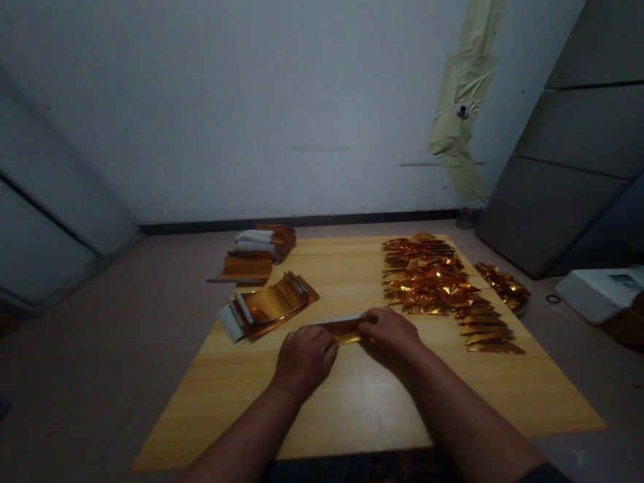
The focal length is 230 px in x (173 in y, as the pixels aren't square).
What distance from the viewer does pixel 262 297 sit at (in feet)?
1.668

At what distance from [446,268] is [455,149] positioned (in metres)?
1.365

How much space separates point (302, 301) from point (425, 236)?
0.462m

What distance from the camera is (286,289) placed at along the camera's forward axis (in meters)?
0.522

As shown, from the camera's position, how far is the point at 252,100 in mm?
1315

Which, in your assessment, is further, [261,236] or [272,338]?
[261,236]

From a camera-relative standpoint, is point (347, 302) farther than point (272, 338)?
Yes

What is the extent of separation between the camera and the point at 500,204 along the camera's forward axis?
4.061 ft

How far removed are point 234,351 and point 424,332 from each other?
1.135 ft

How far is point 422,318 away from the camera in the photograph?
0.438 meters

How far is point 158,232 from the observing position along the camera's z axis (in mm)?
2139

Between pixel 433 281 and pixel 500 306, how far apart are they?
0.154 metres

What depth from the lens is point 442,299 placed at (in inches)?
17.64

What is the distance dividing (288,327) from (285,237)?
1.071ft

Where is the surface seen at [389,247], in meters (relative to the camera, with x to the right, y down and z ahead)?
(0.199, 0.024, 0.657)

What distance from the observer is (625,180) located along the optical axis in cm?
67.6

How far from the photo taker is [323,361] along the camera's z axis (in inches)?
14.31

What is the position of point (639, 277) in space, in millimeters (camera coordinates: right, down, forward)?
(1422, 218, 802)

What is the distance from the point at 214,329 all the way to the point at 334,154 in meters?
1.473

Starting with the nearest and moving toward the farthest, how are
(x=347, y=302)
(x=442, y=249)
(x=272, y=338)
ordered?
(x=272, y=338) → (x=347, y=302) → (x=442, y=249)

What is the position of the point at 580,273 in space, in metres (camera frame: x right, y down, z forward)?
(1.196, 0.197, 0.877)

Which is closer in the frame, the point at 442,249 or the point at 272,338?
the point at 272,338

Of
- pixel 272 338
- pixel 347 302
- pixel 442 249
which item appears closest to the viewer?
pixel 272 338
